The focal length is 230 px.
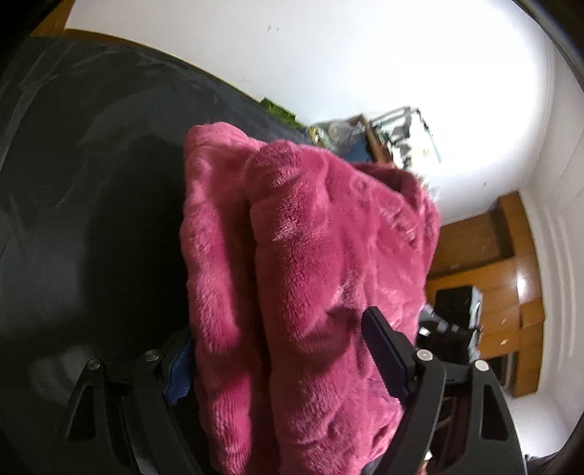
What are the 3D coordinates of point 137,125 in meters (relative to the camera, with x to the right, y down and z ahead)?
(-0.143, -0.118, 0.153)

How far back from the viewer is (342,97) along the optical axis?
1.333 m

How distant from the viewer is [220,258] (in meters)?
0.101

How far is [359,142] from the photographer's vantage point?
1545mm

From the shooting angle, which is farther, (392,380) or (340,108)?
(340,108)

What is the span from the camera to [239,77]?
1136 mm

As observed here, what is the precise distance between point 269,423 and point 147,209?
170 mm

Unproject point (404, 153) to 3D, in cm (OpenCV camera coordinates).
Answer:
(113.1, -94.3, 185.0)

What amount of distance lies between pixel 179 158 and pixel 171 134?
0.032 metres

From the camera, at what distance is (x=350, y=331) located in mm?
103

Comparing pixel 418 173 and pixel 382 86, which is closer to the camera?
pixel 382 86

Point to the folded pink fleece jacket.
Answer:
(310, 274)

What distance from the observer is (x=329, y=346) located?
0.093 metres

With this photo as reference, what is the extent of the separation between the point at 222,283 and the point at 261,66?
153.3 cm

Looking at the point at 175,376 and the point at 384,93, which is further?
the point at 384,93

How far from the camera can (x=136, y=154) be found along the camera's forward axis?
0.151 m

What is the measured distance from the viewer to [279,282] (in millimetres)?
94

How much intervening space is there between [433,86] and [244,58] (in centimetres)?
135.4
